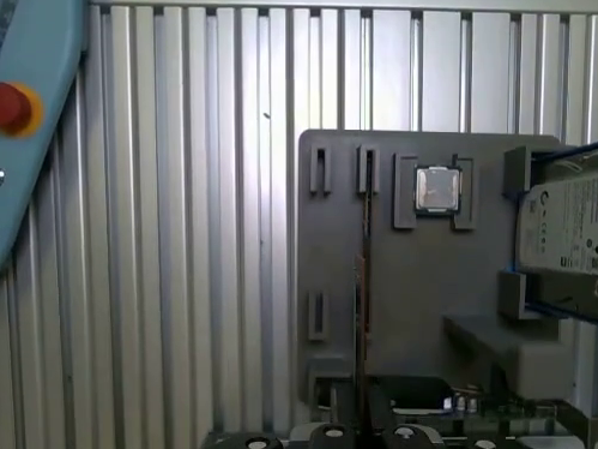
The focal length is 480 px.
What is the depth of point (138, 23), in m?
0.36
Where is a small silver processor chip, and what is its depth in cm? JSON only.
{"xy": [436, 186], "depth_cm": 35.6}
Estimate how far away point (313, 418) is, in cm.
38.5
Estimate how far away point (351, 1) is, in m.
0.36
